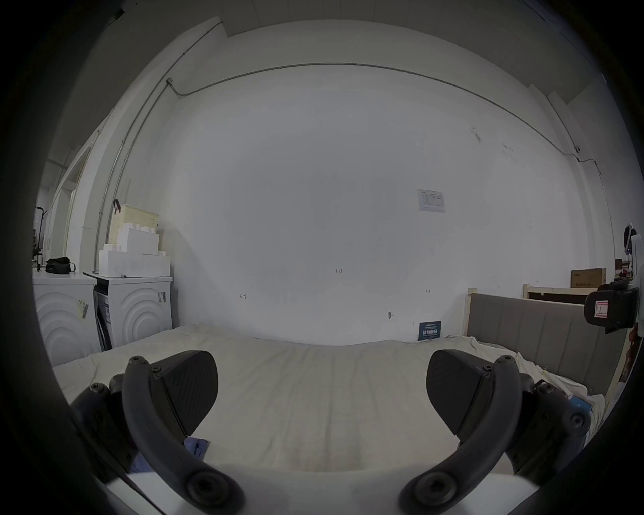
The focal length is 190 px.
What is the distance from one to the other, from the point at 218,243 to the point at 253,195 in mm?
428

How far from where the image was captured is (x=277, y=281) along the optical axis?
119.3 centimetres

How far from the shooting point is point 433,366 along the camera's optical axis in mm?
79

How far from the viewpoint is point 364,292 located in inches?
45.71

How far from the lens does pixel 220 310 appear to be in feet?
3.927

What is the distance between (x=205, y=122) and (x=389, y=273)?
2178 millimetres

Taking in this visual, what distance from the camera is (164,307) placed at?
1030mm

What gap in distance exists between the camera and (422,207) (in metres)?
1.182

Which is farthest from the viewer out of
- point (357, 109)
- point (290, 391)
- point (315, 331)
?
point (357, 109)

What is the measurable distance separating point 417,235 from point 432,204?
27.4 cm

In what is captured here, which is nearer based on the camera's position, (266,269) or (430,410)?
(430,410)

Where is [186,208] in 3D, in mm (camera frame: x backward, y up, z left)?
(-1282, 416, 1127)

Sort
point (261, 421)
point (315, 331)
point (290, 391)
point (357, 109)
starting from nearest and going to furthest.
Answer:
1. point (261, 421)
2. point (290, 391)
3. point (315, 331)
4. point (357, 109)

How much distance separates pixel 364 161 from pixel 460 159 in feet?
2.861

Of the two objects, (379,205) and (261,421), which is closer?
(261,421)

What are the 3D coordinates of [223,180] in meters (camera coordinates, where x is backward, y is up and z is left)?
(-1.277, 0.609, 0.773)

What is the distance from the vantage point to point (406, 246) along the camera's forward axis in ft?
3.836

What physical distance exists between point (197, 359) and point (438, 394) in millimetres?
114

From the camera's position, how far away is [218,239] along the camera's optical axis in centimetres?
124.1

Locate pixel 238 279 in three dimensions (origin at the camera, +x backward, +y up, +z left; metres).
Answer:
(-1.210, -0.146, 0.574)

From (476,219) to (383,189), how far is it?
803mm

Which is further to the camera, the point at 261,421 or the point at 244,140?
the point at 244,140

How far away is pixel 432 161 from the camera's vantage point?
1198mm
